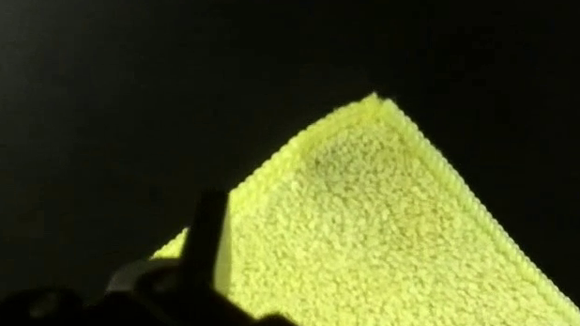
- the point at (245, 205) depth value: 20 centimeters
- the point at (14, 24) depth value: 17 centimeters
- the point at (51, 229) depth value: 20 centimeters
